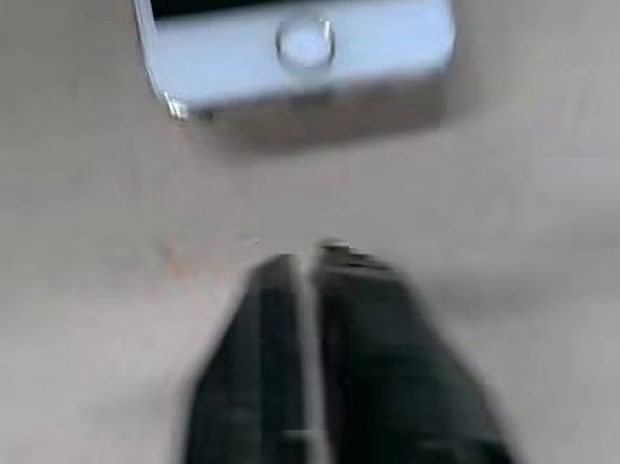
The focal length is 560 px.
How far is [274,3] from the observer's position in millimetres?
102

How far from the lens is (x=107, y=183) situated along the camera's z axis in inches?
4.29

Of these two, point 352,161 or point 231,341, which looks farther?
point 352,161

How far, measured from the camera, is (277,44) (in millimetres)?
101

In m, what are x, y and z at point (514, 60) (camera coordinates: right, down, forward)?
(0.043, -0.037, 0.124)

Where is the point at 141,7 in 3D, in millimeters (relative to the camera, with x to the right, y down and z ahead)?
(-30, -40, 97)

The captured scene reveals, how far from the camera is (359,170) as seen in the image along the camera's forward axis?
0.12 meters

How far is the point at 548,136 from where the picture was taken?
124mm

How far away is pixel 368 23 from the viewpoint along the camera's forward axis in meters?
0.10

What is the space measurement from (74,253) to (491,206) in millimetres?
86

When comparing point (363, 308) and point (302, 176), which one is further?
point (302, 176)

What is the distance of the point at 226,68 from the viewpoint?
0.10 metres

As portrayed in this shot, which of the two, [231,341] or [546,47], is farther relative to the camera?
[546,47]

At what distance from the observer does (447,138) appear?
122 millimetres

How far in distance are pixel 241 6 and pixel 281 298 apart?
5.6cm

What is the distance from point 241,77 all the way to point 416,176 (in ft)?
0.14

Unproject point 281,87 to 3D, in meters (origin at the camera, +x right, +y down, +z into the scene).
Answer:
(-0.005, -0.026, 0.101)

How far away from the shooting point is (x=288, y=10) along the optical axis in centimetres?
10.2

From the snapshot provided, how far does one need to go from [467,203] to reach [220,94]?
0.06 meters
